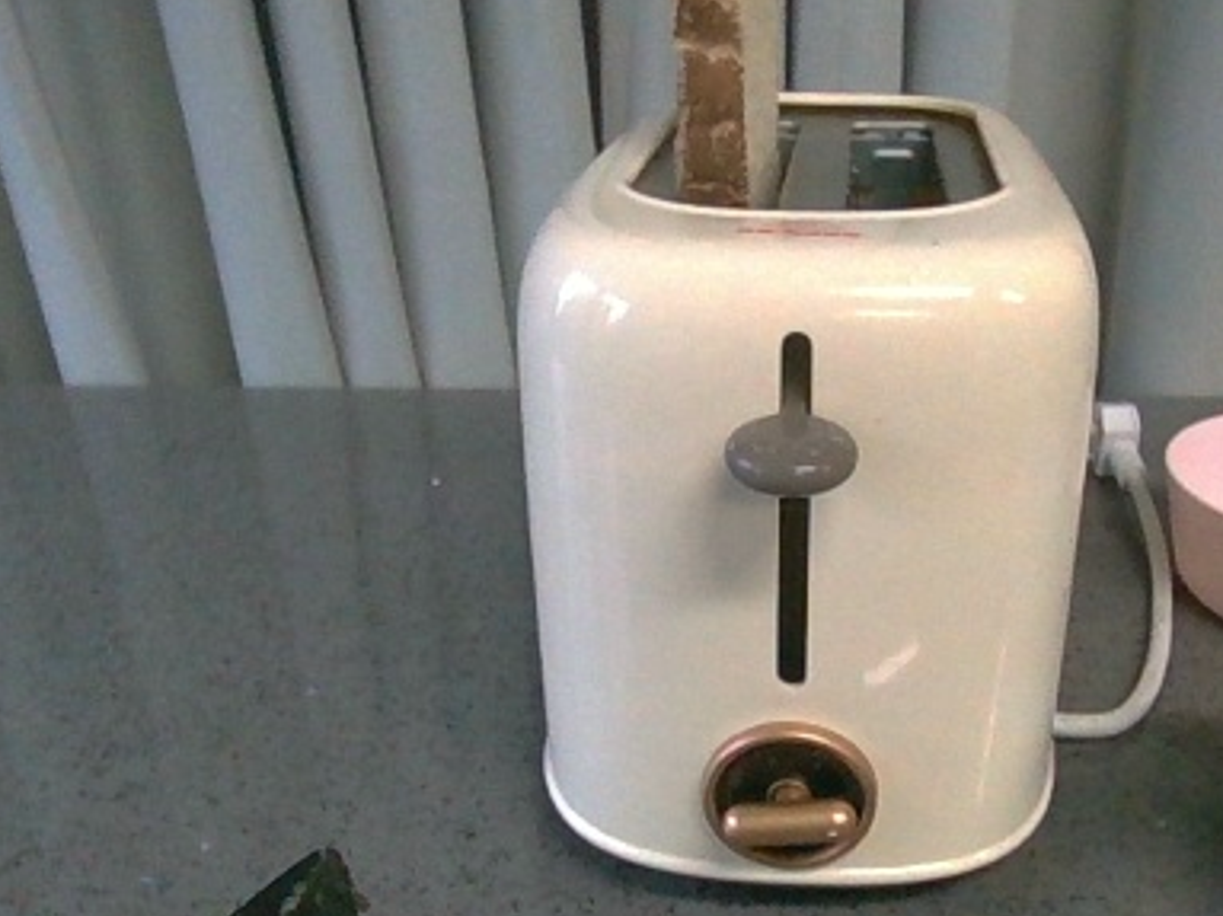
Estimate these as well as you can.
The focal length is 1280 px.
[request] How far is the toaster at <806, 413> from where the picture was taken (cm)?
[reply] It's about 24 centimetres away.
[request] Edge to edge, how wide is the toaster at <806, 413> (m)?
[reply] Approximately 0.12 metres.
